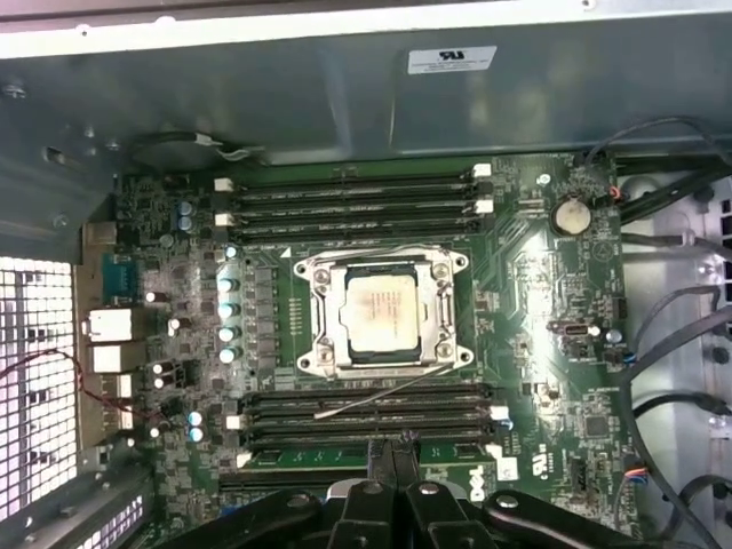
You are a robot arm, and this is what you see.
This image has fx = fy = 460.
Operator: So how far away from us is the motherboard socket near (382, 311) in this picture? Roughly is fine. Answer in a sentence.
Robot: From where the picture was taken, the motherboard socket near (382, 311) is about 10 in away.
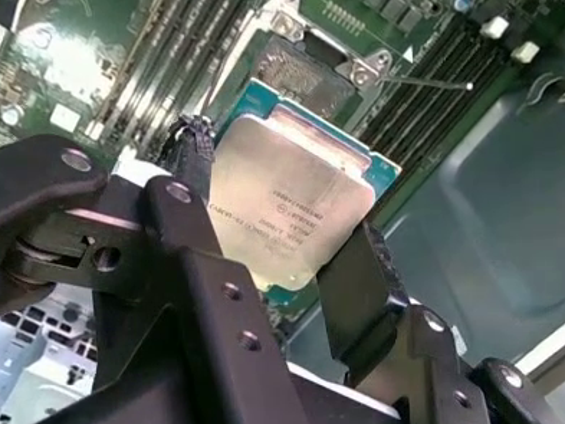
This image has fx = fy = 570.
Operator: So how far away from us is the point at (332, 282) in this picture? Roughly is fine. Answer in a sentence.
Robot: From where the picture was taken, the point at (332, 282) is about 6 in away.
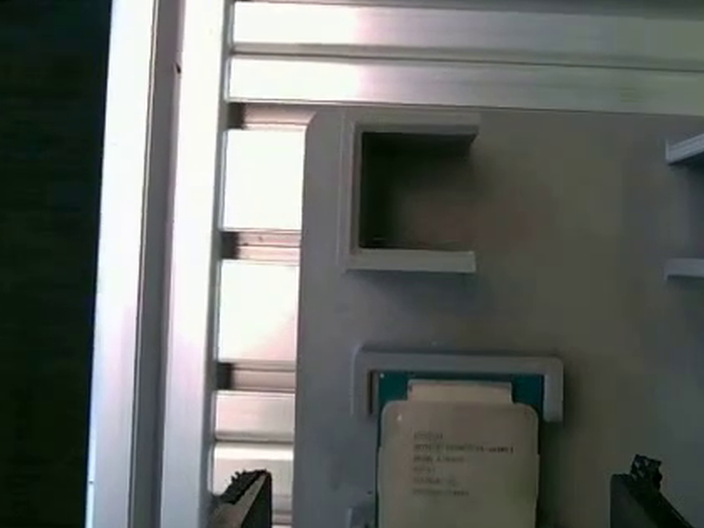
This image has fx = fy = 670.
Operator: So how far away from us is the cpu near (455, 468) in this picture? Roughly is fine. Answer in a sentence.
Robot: From where the picture was taken, the cpu near (455, 468) is about 7 in away.
